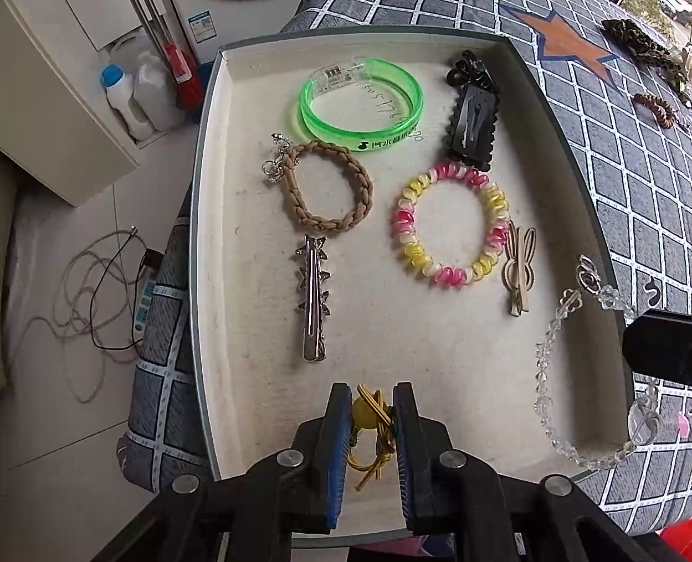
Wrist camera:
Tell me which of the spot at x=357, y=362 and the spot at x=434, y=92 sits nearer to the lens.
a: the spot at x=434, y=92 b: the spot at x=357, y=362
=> b
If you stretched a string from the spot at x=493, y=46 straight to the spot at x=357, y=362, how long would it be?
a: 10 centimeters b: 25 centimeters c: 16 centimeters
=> b
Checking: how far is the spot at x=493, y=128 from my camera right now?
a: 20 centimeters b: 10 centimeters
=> a
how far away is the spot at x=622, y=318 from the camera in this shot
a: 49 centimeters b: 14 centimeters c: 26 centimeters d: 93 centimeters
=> b
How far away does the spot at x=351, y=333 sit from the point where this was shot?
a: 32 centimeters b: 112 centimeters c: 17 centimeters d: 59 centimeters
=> c
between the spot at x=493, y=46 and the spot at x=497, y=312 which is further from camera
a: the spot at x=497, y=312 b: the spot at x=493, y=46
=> b
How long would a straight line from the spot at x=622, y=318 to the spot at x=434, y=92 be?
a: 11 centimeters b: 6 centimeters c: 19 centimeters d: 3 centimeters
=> c
